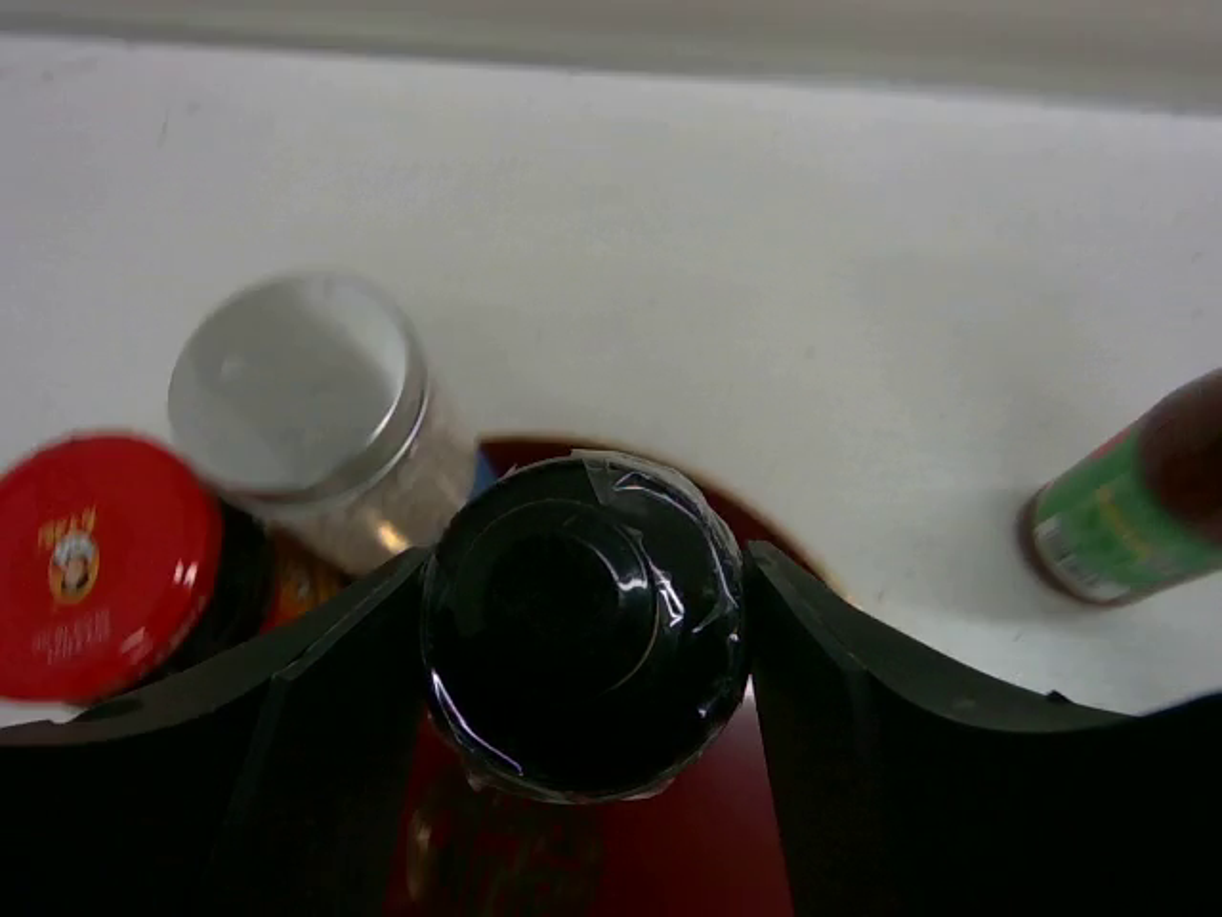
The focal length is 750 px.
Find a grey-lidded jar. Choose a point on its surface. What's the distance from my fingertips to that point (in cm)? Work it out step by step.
Where the fingertips would meet: pixel (589, 563), depth ≈ 14.9 cm
Grey-lidded jar: pixel (308, 402), depth ≈ 17.3 cm
Ahead = object depth − fingertip depth = 17.3 − 14.9 = 2.4 cm
Right of the fingertips ≈ -6.6 cm
Down from the fingertips ≈ -3.4 cm
Total distance = √(ahead² + right² + down²) = √(2.4² + (-6.6)² + (-3.4)²) = 7.8 cm
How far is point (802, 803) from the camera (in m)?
0.103
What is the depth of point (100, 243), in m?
0.397
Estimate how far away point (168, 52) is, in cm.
45.6
